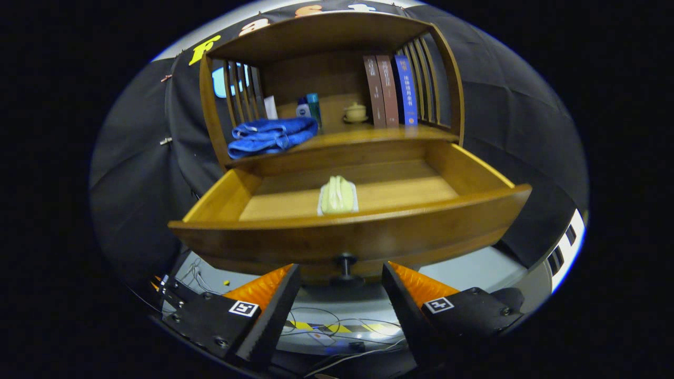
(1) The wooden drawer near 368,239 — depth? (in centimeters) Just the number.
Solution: 14.6
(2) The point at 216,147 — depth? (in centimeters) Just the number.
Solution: 29.2
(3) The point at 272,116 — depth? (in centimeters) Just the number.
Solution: 48.7
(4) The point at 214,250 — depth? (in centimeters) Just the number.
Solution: 16.7
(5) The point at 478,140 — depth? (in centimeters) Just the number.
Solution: 62.9
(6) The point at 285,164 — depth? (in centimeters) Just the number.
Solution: 44.2
